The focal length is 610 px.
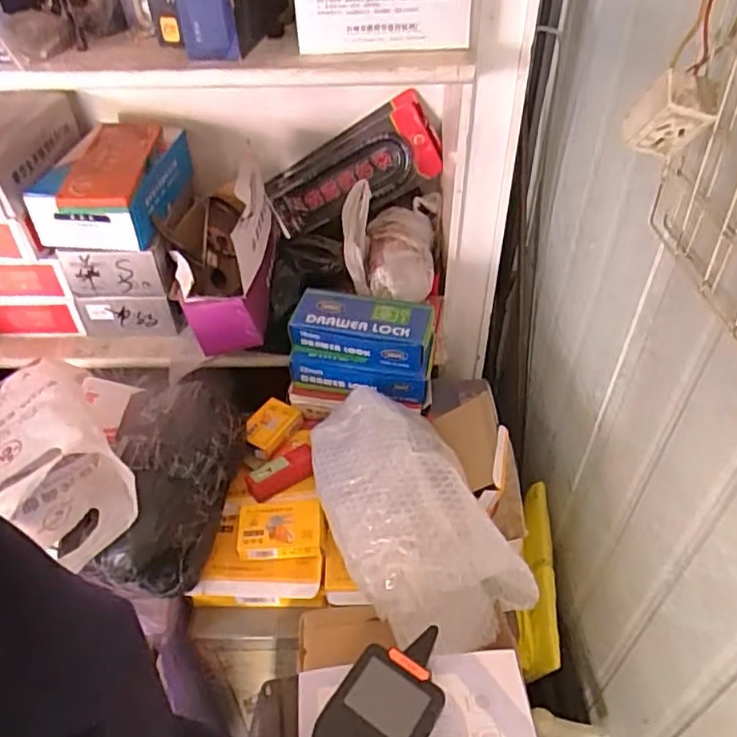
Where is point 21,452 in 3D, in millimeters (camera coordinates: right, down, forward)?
(-323, 78, 572)

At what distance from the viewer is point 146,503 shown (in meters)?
0.622

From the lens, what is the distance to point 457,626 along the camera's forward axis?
1.778 feet

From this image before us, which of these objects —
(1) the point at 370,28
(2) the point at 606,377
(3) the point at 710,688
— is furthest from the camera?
(2) the point at 606,377

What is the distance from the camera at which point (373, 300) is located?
0.746 m

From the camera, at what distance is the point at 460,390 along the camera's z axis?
0.837 metres

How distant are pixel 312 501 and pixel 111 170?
1.501ft

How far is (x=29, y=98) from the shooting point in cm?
76.3

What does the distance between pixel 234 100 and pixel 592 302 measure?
54.3cm

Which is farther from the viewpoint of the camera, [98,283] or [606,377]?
[98,283]

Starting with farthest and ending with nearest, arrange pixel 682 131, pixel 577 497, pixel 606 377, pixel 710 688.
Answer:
pixel 577 497, pixel 606 377, pixel 710 688, pixel 682 131

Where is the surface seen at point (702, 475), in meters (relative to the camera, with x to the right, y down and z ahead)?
(0.281, 0.090, 0.516)

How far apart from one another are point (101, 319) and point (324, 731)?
1.972ft

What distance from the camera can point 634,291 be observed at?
630 mm

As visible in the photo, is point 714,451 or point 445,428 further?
point 445,428

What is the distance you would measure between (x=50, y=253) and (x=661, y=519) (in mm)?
755

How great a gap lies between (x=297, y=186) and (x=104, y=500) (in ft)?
1.681

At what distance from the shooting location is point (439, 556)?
0.545 meters

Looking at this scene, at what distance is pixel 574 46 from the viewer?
713 millimetres

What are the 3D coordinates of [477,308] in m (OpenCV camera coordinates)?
(0.150, -0.083, 0.847)

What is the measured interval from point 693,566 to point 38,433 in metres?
0.603

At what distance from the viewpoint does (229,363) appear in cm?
84.3
